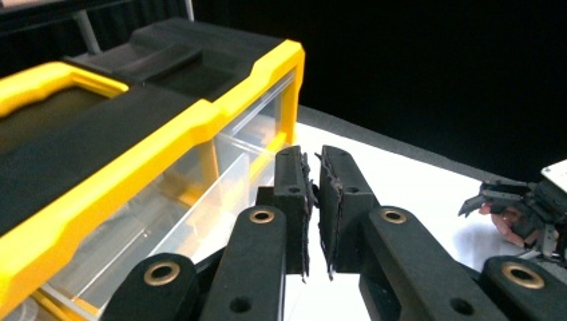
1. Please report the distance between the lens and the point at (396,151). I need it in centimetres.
154.9 cm.
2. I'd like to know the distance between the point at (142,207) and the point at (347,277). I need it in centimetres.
31.1 cm.
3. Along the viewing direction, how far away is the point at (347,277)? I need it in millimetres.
430 mm.
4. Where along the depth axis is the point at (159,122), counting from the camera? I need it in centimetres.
16.9 cm.
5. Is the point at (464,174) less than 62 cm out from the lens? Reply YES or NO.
NO.
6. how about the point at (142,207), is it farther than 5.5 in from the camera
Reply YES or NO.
YES.
